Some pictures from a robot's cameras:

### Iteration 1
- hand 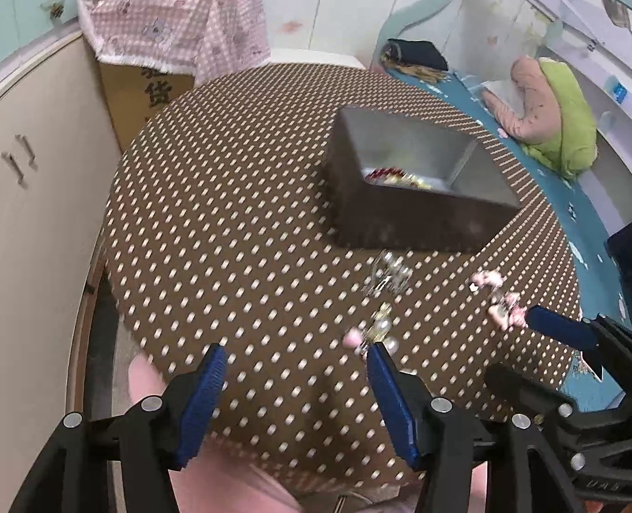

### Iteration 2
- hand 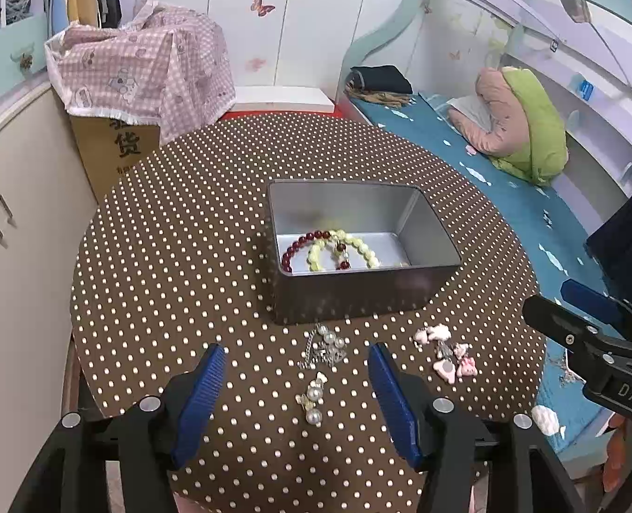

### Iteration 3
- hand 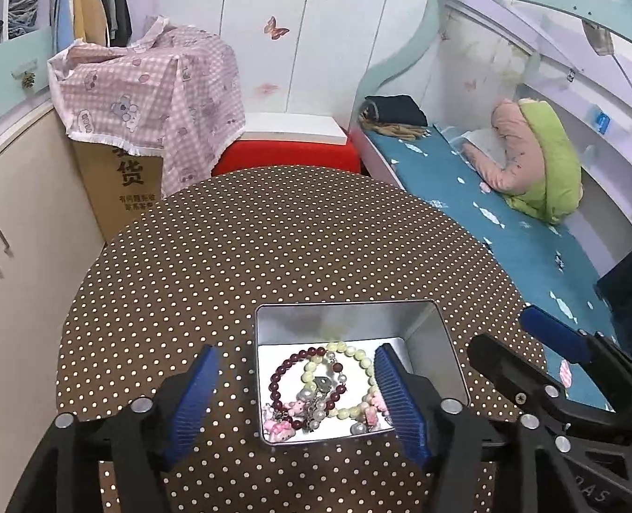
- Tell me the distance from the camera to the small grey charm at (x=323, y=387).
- Approximately 21.5 cm.
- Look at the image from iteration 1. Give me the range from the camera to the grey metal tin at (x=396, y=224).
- Approximately 19.2 cm.
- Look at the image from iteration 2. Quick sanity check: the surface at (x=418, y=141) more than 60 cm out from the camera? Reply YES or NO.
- YES.
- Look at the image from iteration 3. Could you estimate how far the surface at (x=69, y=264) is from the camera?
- Approximately 74.4 cm.
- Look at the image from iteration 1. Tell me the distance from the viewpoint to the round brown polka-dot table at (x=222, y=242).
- Approximately 19.9 cm.
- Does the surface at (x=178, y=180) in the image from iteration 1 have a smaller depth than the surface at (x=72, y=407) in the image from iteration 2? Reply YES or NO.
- YES.
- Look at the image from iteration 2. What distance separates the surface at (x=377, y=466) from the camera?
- Approximately 16.1 cm.
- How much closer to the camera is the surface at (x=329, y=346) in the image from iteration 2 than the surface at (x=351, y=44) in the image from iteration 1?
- 112.0 cm.
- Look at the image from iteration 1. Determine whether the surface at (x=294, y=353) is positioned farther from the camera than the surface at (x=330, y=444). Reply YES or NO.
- YES.
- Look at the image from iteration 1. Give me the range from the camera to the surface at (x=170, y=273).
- Approximately 17.9 cm.
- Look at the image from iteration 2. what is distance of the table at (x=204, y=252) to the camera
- Approximately 25.3 cm.
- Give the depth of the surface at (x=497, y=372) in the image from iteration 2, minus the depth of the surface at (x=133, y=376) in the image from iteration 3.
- 2.9 cm.
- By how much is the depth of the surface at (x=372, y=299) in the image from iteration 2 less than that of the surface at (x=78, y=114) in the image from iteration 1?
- 38.4 cm.
